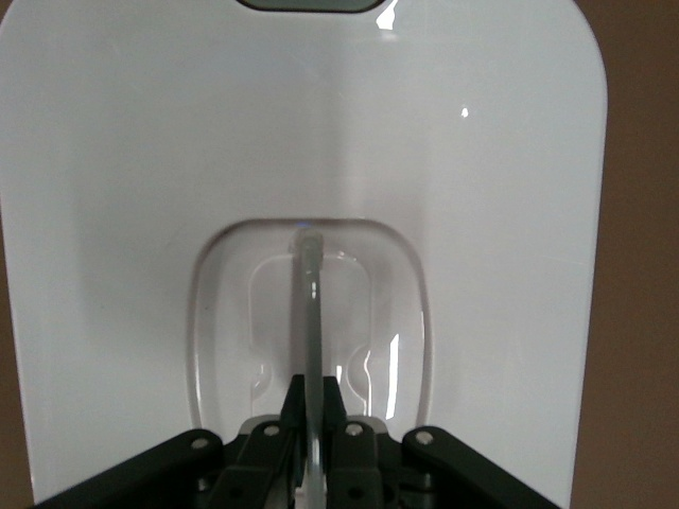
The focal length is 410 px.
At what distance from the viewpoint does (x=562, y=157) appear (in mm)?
178

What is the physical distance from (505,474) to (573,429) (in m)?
0.132

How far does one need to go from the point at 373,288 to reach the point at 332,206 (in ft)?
0.137

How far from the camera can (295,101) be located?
0.551 ft

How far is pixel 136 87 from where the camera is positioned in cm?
15.9

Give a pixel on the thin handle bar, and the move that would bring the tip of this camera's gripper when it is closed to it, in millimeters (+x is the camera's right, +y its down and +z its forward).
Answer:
(312, 317), offset (-2, -38, 9)

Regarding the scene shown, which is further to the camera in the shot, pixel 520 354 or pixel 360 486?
pixel 520 354

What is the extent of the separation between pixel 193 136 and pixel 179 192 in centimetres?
2.4

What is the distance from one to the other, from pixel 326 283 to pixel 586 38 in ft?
0.482

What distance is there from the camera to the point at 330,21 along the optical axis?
0.154 m

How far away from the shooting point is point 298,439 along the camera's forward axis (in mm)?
131

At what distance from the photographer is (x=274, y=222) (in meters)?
0.178

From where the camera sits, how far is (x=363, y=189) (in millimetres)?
178

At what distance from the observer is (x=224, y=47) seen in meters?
0.156

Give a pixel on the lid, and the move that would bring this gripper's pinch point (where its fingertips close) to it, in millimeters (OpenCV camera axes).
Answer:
(160,160), offset (-65, -103, 6)

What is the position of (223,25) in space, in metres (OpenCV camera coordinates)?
(-0.045, -0.087, 0.153)

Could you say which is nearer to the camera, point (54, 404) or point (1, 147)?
point (1, 147)

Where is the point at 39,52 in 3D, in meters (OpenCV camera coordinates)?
(-0.117, -0.080, 0.157)

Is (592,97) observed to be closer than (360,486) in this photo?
No
